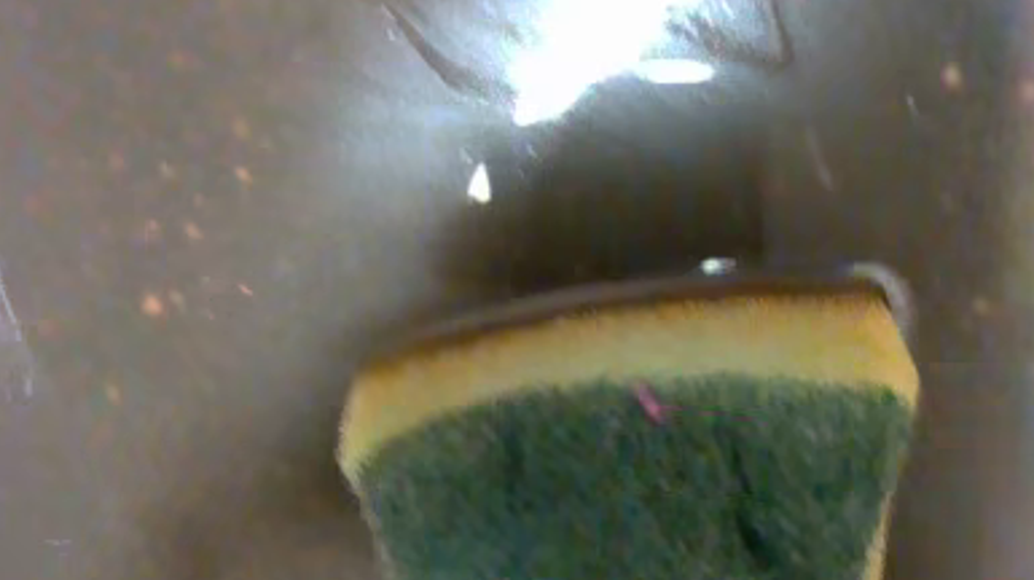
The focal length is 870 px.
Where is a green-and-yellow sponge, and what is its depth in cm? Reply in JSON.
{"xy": [637, 538], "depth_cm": 8.3}
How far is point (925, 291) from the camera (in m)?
0.095
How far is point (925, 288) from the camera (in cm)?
9.5
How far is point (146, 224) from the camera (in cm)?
9.7
